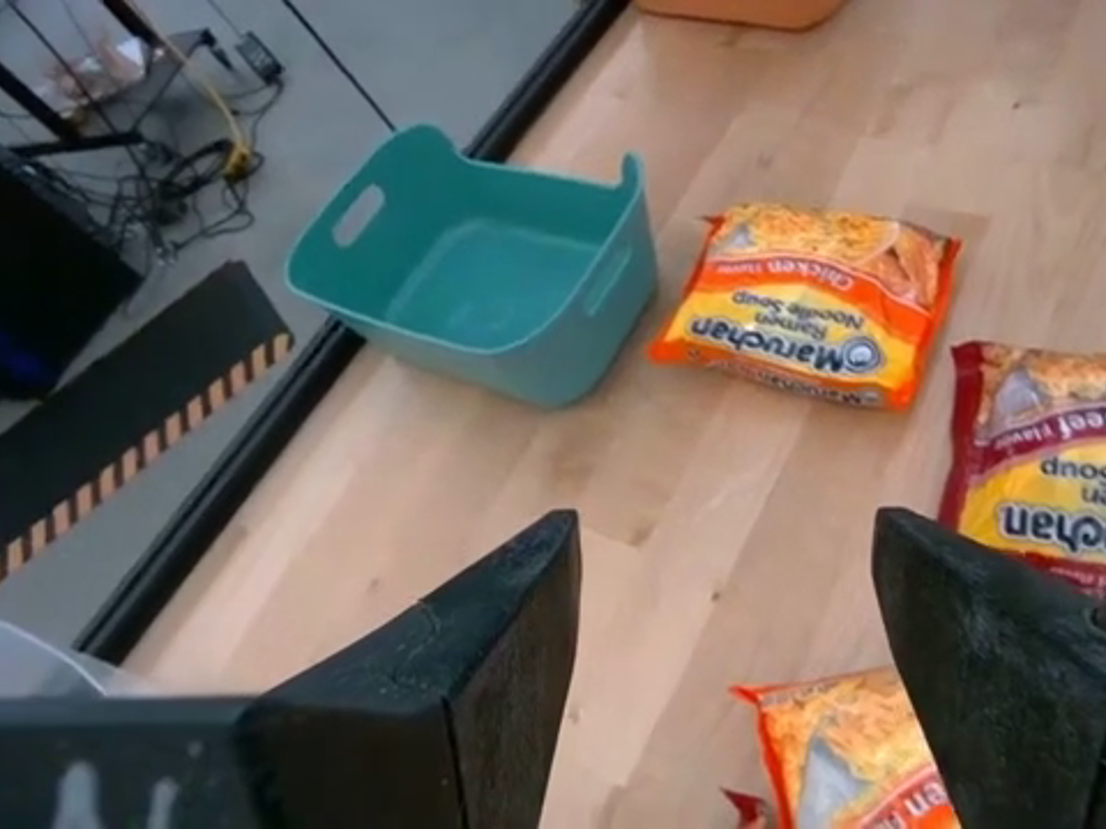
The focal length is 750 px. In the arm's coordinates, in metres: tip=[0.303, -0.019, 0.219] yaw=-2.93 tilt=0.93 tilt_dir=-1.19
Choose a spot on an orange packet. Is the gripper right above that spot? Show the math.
Orange packet: pixel (842, 749)
Where the gripper would land: (813, 756)
Error right in the image ≈ 0.011 m
Error up in the image ≈ 0.002 m
Image right, in the arm's axes = (cos(yaw), sin(yaw)) = (cos(-2.93), sin(-2.93)) = (-0.978, -0.210)
Image up, in the arm's axes = (-sin(yaw), cos(yaw)) = (0.210, -0.978)
Move = error right × image right + error up × image up = 0.011 × (-0.978, -0.210) + 0.002 × (0.210, -0.978) = (-0.010, -0.004) m
Goal = tip + move = (0.303, -0.019) + (-0.010, -0.004) = (0.293, -0.023) m
Length of the move = √((-0.010)² + (-0.004)²) = 0.011 m
Lined up (within 0.02 m)? 0.011 < 0.02, so yes
